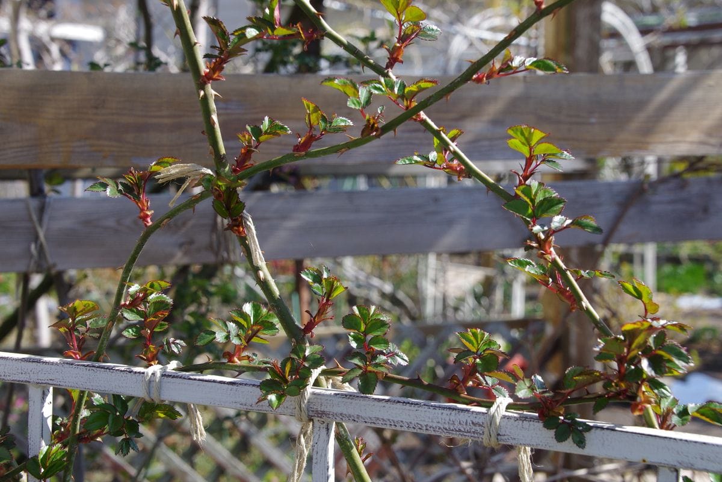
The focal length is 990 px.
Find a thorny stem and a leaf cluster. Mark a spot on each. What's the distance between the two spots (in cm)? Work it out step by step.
Thorny stem: pixel (388, 379), depth ≈ 82.4 cm
Leaf cluster: pixel (518, 67), depth ≈ 78.4 cm
Gap in the image plane ≈ 27.2 cm
Depth gap = 82.4 − 78.4 = 4.0 cm
Distance = √(gap in the image plane² + depth gap²) = √(27.2² + 4.0²) = 27.5 cm
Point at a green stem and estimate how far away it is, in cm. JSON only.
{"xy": [268, 280], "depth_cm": 84.0}
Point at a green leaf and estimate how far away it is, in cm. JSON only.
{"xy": [157, 412], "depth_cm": 86.9}
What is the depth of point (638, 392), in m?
0.73
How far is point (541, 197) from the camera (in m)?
0.78
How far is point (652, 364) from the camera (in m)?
0.72
